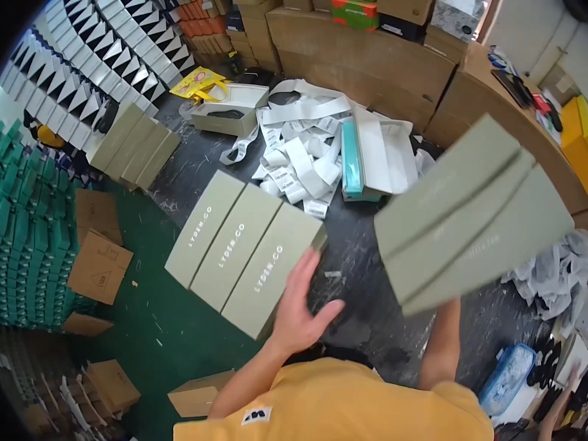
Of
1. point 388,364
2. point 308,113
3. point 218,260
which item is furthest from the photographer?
point 308,113

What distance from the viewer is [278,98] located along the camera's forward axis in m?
1.011

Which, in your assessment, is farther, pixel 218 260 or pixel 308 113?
pixel 308 113

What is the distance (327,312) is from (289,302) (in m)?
0.065

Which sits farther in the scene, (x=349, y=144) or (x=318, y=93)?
(x=318, y=93)

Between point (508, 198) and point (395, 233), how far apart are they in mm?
205

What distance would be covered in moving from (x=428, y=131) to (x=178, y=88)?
1.328 meters

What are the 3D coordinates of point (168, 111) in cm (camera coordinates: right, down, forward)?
(-85.3, -73.5, 122.3)

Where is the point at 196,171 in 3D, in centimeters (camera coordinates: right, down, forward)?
(-45.3, -22.6, 95.7)

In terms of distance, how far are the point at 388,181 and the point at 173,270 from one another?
69.3 cm

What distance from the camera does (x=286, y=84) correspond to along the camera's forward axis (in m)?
0.944

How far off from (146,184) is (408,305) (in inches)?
48.75

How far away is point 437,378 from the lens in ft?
1.054

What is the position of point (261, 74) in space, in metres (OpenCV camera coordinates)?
(-0.191, -0.791, 1.034)

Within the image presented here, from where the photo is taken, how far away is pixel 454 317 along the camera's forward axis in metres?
0.369

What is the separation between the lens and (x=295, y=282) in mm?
347

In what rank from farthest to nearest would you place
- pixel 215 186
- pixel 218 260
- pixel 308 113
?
pixel 308 113 → pixel 215 186 → pixel 218 260

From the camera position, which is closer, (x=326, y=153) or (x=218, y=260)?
(x=218, y=260)

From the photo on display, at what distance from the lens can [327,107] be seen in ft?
2.696

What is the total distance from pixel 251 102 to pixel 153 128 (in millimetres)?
475

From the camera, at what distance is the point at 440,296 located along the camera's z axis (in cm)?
27.3

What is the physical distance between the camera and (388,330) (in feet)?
2.191

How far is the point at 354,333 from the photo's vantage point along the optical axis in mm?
683
